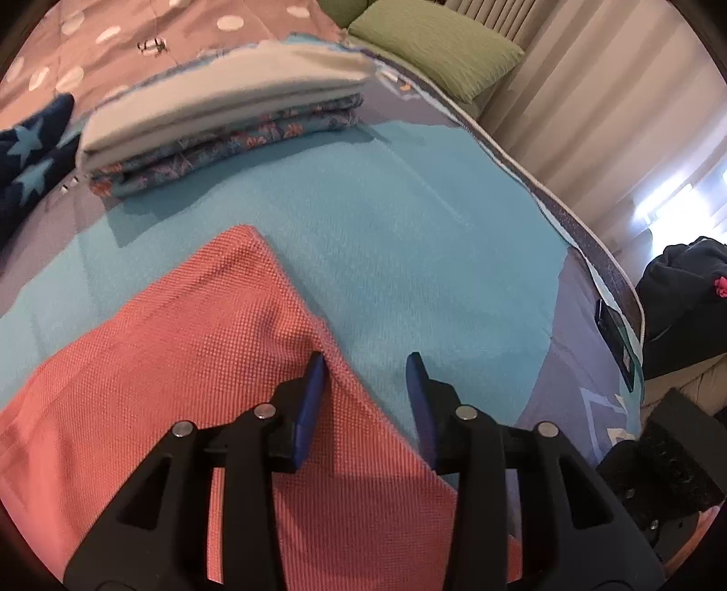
camera depth of the coral waffle-knit cloth at [191, 363] (cm) ... 9.6
camera depth of the spot at [364, 267] (cm) ... 15.0
camera depth of the spot at [155, 256] (cm) ... 11.7
camera depth of the spot at [381, 56] (cm) ... 49.7
